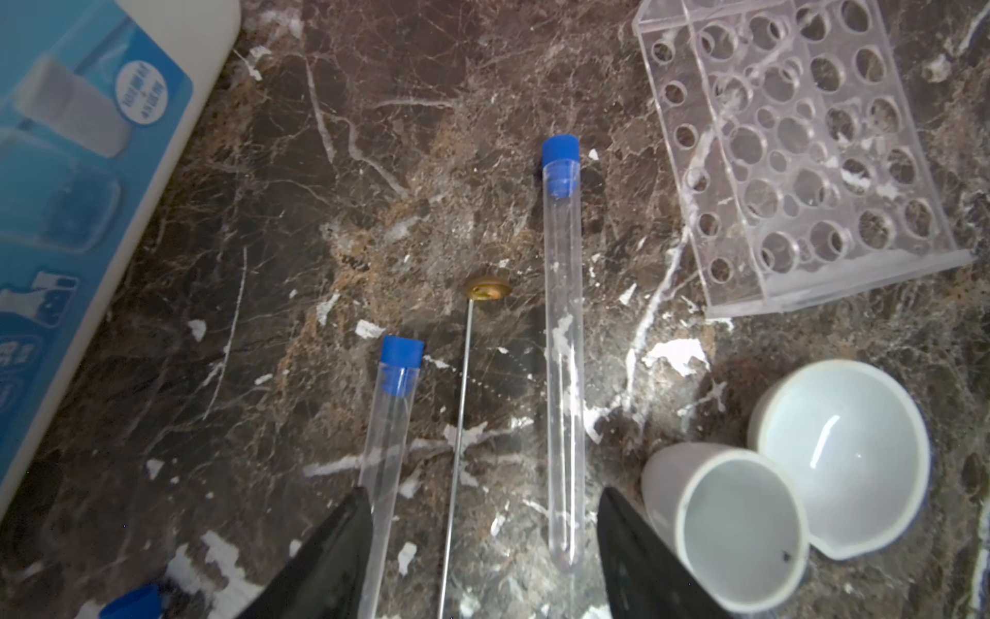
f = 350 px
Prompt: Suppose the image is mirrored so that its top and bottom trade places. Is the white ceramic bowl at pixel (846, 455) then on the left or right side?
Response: Right

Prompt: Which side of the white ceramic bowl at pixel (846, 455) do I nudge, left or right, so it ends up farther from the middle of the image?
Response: Left

